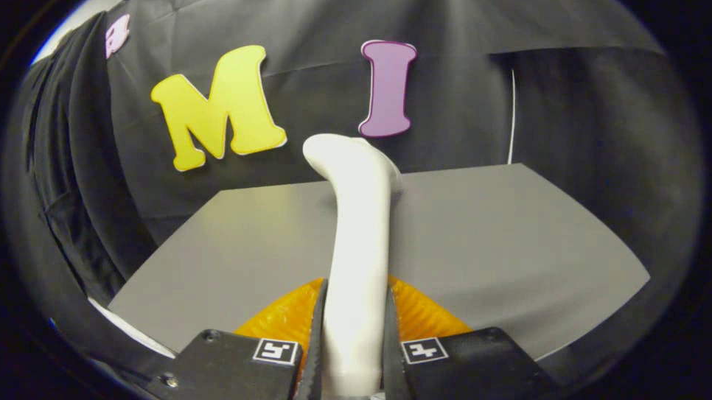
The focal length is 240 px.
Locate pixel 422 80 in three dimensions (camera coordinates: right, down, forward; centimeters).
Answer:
(16.6, -33.4, 49.7)

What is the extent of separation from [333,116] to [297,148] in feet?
0.428

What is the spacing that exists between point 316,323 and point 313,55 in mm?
583

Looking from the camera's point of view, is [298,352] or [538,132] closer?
[298,352]

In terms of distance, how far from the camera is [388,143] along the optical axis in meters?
0.593

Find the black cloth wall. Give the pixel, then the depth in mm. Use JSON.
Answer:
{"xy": [320, 101], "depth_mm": 518}

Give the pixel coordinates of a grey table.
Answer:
(511, 249)

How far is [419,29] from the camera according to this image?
16.30 inches

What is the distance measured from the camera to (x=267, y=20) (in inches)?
15.06

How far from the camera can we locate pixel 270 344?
0.067 m

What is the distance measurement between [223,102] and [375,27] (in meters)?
0.432

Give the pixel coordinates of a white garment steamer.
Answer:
(358, 241)

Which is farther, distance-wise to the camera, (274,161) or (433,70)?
(274,161)

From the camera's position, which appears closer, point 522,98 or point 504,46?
point 504,46

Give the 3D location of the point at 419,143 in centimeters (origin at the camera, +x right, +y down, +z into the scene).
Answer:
(16.6, -16.9, 59.1)

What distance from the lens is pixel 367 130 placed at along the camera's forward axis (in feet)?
1.874

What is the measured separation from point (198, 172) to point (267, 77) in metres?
0.357

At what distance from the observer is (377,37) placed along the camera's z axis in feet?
1.423

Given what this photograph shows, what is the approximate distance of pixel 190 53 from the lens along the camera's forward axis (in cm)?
38.7

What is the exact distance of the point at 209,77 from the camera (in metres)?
0.437
